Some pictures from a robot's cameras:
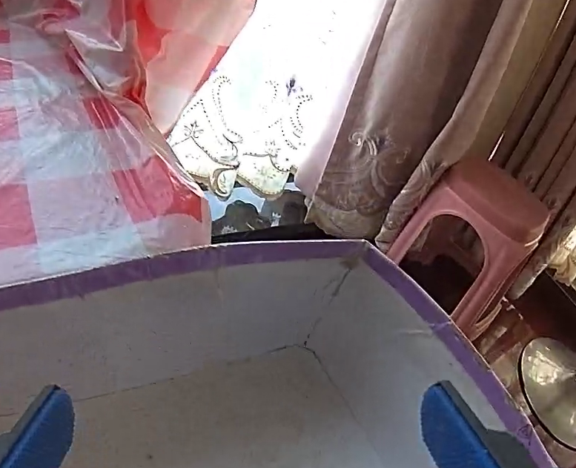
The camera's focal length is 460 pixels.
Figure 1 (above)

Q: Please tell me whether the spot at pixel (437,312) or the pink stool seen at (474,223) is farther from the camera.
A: The pink stool seen at (474,223).
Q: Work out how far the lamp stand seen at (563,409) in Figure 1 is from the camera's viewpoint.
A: ~113.3 centimeters.
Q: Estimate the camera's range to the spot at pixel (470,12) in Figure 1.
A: ~83.5 centimeters.
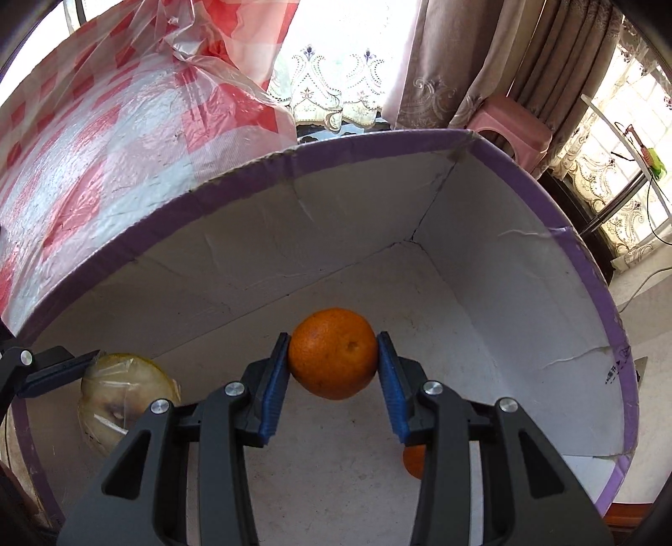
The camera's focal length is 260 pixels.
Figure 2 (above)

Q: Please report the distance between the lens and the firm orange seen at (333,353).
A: ~9.8 centimeters.
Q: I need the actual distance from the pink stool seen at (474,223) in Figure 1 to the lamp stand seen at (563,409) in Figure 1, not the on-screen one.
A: ~68.8 centimeters.
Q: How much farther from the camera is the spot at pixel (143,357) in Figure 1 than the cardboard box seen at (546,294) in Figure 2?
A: 15.6 centimeters.
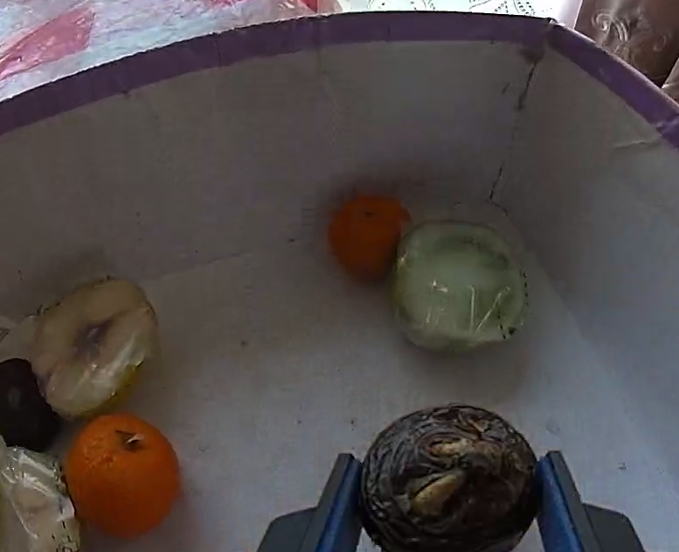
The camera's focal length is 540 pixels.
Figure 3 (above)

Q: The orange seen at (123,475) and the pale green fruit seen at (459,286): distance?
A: ~14.8 centimeters.
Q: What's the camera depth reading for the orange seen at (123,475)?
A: ~16.5 centimeters.
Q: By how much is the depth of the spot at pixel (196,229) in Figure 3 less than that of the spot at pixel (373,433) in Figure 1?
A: 5.8 centimeters.
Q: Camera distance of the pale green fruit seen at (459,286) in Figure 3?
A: ~21.5 centimeters.
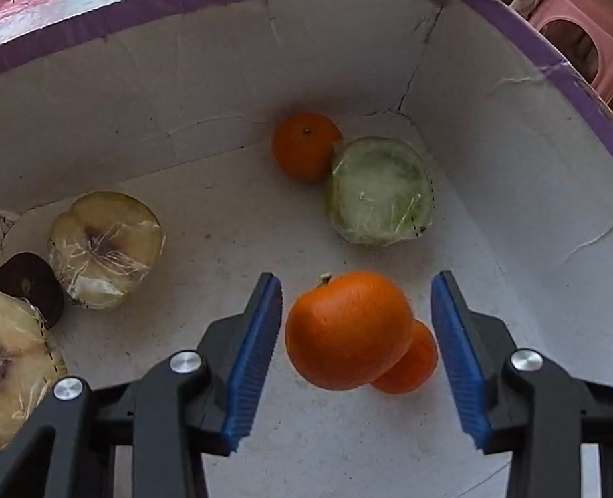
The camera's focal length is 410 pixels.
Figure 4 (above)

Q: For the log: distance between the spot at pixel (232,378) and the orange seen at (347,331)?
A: ~3.6 centimeters.
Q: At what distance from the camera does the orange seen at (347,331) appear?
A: ~10.7 centimeters.
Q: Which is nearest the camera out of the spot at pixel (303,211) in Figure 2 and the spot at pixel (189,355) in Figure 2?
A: The spot at pixel (303,211) in Figure 2.
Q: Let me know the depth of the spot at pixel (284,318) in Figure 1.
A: ~32.5 centimeters.
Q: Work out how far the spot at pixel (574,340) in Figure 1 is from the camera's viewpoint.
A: ~139.0 centimeters.
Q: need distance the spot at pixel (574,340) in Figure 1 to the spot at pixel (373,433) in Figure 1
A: ~147.4 centimeters.
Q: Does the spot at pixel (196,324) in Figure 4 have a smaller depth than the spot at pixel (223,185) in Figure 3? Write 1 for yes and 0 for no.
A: 1
